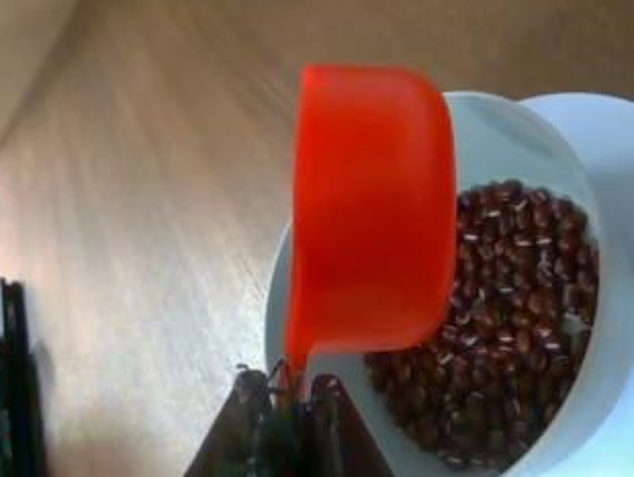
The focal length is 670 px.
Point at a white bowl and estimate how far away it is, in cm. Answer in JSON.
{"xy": [508, 142], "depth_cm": 20.6}
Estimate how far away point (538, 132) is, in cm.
17.9
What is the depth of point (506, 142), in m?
0.21
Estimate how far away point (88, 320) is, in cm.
53.5
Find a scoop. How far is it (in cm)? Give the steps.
Pixel: (373, 168)
Edge pixels: (368, 350), (380, 68)
Size in pixels = √((380 − 368)² + (350 − 68)²) = 282 px
Physical size ≈ 4.6 cm
Depth = focal length × physical size / size in pixels = 670 × 4.6 / 282 = 10.9 cm
